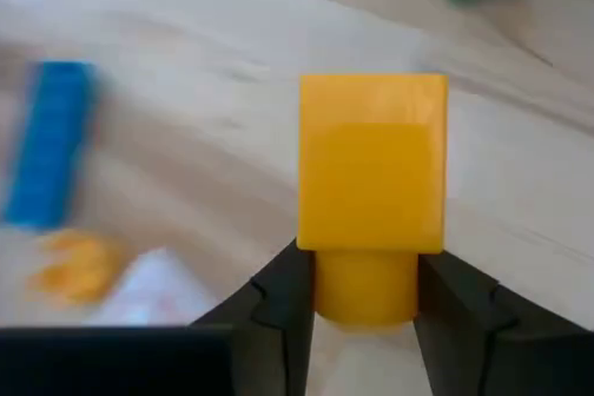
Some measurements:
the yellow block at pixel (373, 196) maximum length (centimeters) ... 5.6
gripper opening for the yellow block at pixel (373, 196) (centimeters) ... 3.2
